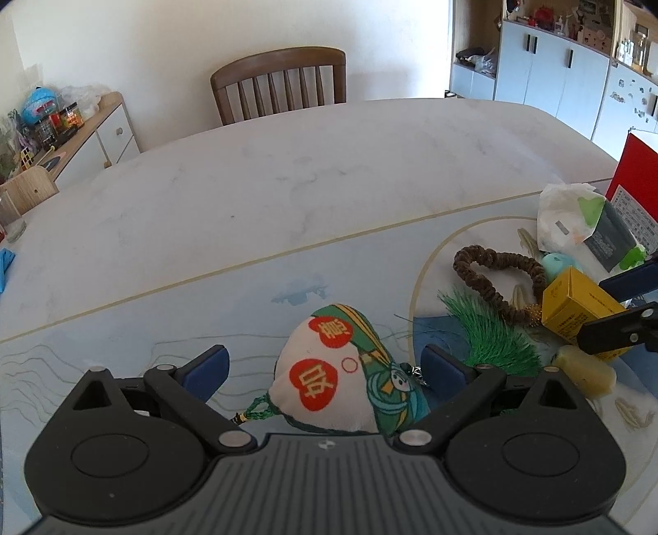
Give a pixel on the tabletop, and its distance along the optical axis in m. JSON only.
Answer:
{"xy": [287, 197], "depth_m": 0.268}

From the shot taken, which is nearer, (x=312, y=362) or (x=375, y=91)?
(x=312, y=362)

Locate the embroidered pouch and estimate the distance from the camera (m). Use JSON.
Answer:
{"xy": [350, 370], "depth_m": 0.114}

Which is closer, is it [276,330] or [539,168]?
[276,330]

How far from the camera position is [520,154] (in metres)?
0.319

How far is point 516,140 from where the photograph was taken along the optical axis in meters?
0.348

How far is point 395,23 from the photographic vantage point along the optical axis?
0.858 m

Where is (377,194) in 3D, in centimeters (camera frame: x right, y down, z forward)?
(4.5, -6.7, 26.3)

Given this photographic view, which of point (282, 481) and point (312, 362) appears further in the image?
point (312, 362)

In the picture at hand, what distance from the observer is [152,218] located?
0.267 m

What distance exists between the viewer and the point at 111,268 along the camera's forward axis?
22.7 cm

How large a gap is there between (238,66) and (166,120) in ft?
1.093

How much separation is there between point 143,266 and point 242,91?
857 millimetres

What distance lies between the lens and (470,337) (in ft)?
0.548

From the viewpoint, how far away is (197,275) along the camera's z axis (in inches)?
8.43

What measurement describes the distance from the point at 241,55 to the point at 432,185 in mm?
928

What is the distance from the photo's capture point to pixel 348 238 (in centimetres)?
22.8

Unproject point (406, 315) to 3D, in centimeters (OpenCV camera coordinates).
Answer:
(4.8, 2.7, 18.2)

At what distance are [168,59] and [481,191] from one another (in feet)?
3.366

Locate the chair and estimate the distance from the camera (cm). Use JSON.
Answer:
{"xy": [288, 60], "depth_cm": 81.4}
